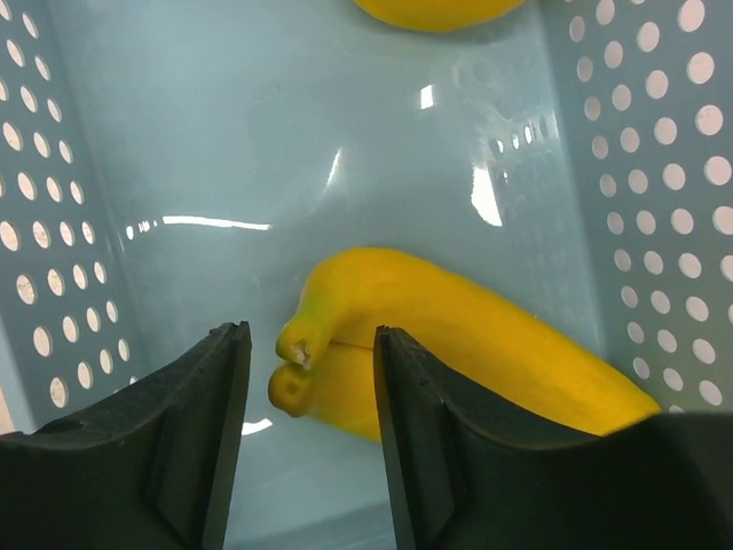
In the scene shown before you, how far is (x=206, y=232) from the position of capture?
0.650 ft

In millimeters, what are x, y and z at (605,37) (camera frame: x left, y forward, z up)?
(-82, 178, 82)

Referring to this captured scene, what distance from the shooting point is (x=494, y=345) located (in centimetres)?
18.4

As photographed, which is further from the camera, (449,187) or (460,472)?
(449,187)

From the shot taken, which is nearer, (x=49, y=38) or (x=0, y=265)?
(x=0, y=265)

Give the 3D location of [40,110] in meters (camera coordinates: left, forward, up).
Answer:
(0.109, 0.155, 0.055)

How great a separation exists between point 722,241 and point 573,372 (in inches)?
2.47

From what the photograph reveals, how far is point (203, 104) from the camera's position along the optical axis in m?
0.193

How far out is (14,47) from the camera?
0.148 m

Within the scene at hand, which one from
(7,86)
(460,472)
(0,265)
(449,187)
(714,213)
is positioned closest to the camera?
(460,472)

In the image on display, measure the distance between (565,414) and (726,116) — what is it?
107 mm

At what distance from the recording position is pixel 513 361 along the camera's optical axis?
0.185 m

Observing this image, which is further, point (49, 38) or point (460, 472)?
point (49, 38)

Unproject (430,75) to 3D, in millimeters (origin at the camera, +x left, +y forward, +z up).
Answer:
(-25, 204, 81)

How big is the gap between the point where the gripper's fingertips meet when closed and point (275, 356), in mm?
65

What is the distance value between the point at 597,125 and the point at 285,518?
0.672 feet

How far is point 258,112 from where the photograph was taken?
0.644 ft

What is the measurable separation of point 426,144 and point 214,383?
14.3 cm

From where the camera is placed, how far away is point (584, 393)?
186 mm

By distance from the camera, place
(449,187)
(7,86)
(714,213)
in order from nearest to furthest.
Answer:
1. (7,86)
2. (714,213)
3. (449,187)

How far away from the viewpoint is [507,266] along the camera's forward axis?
218 mm

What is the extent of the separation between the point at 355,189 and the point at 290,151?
0.031 m

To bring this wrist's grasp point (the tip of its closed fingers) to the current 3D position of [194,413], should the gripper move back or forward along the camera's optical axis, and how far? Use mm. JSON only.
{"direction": "back", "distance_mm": 65}

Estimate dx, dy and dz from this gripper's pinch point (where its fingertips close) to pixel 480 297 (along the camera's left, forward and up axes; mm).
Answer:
(-58, 38, 10)

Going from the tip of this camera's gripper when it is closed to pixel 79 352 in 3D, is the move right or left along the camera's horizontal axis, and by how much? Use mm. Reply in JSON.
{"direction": "left", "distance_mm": 71}

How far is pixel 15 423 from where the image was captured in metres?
0.115

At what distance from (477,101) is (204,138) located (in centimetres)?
11.2
